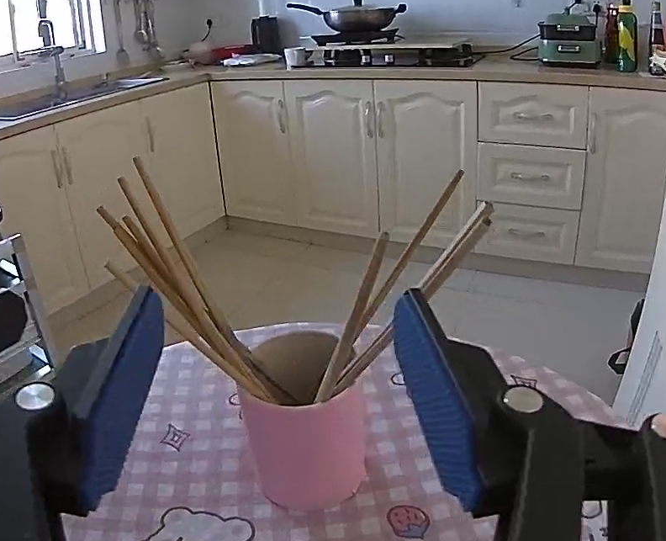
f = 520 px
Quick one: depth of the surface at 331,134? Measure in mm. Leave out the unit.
2046
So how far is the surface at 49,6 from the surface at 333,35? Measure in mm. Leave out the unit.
1389
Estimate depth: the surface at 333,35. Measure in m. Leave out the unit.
2.076
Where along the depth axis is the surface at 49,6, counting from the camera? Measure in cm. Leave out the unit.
197.4
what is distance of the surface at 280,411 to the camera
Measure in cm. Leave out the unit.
29.6
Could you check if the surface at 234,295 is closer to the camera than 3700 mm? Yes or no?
Yes
